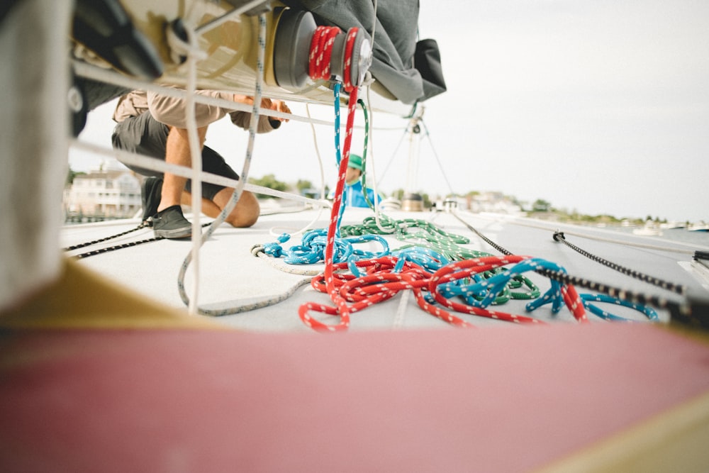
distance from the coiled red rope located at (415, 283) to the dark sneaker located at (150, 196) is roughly 1.810 metres
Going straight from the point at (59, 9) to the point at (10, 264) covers 0.330 metres.
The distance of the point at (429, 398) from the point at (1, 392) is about 0.552 metres.
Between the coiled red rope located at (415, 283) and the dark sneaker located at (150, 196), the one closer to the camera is the coiled red rope.
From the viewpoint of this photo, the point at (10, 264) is 0.513 metres away.
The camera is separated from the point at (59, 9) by 0.522 metres.
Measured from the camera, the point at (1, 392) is 0.521 metres away.
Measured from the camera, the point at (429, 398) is 0.549 metres away.
